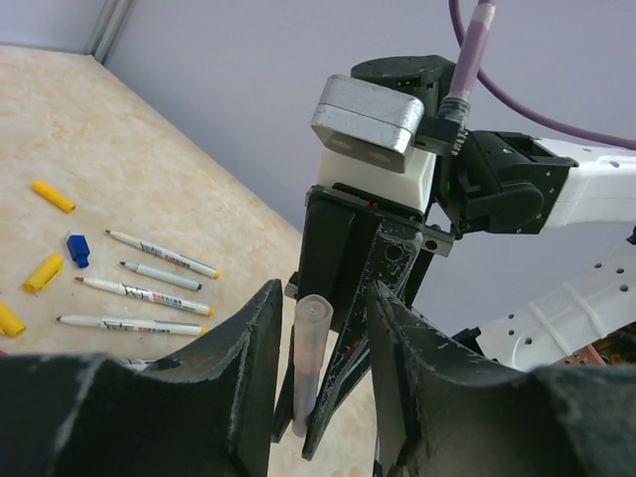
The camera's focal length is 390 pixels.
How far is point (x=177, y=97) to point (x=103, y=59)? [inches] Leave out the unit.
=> 6.1
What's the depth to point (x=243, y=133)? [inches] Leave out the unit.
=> 28.5
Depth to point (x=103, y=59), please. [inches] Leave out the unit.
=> 28.4
